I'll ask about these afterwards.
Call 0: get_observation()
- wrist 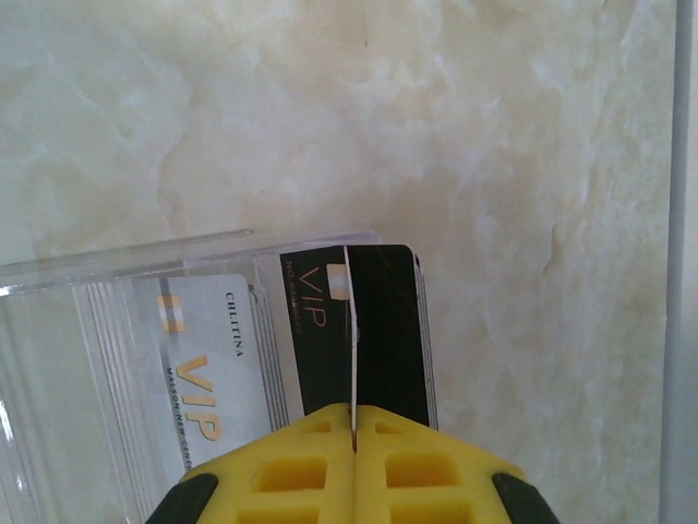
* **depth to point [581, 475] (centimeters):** 27.6
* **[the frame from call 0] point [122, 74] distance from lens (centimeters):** 14.5
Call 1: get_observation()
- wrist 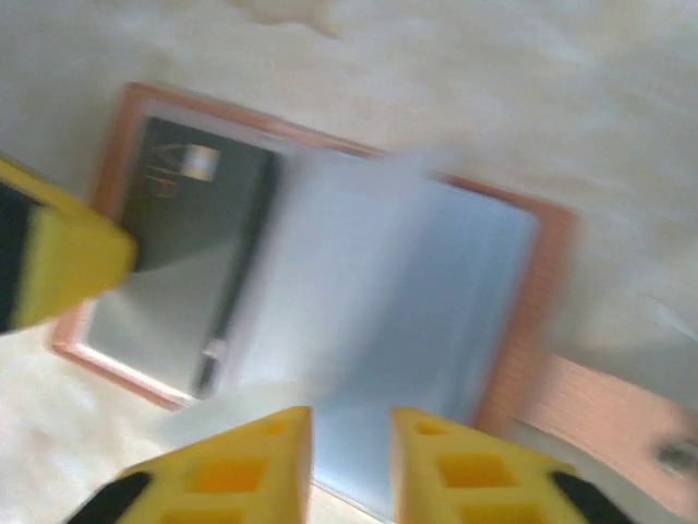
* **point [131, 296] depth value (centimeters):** 14.6
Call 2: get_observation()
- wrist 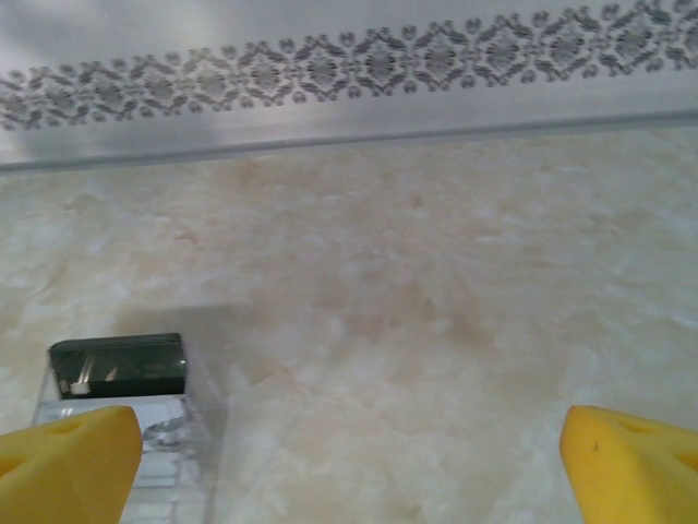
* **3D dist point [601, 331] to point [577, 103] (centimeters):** 26.5
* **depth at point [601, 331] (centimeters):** 31.3
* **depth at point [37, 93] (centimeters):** 46.8
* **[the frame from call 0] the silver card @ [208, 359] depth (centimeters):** 12.0
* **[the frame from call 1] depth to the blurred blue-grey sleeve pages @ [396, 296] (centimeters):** 12.7
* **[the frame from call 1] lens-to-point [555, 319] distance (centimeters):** 12.5
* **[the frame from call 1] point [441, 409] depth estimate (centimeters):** 12.1
